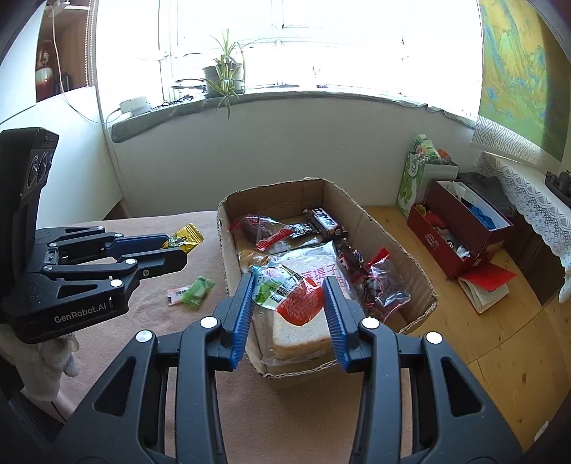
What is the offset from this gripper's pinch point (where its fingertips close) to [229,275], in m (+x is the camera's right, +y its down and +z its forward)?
(-0.056, 0.012, 0.071)

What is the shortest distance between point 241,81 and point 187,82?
74.2cm

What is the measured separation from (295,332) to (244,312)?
96 millimetres

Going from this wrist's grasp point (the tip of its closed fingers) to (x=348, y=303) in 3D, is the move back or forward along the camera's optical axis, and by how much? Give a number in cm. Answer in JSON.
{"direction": "back", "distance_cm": 3.6}

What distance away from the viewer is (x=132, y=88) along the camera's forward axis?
2.326ft

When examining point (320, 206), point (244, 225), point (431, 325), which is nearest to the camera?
point (244, 225)

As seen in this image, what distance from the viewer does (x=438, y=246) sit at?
57.8 cm

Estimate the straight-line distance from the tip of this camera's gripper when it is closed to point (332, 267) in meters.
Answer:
0.091

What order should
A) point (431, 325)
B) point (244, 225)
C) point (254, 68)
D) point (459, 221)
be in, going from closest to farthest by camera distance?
point (244, 225) → point (431, 325) → point (459, 221) → point (254, 68)

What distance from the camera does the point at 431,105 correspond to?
0.594 metres

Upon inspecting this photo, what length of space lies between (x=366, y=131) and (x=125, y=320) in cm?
80.7

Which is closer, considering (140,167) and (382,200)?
(140,167)

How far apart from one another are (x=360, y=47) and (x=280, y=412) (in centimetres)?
166.8

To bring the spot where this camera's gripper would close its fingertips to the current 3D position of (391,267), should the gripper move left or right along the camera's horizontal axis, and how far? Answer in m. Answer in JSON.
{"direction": "right", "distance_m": 0.110}

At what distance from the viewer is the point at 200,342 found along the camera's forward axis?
0.214 feet

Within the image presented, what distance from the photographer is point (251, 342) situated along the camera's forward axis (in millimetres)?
176

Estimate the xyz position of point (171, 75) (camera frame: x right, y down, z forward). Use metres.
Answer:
(-0.763, -0.985, 1.057)

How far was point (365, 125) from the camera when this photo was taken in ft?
2.185

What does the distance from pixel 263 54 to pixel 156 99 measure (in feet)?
2.463

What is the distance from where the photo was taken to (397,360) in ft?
0.181

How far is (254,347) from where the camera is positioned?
17.6cm

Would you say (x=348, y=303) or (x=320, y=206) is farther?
(x=320, y=206)

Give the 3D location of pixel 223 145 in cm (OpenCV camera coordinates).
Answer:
(-21.4, -26.5, 68.5)

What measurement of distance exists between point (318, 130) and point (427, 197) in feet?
1.518

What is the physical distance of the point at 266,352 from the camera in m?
0.172

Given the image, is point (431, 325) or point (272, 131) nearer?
point (431, 325)

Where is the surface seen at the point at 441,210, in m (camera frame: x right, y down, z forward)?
(0.523, -0.048, 0.614)
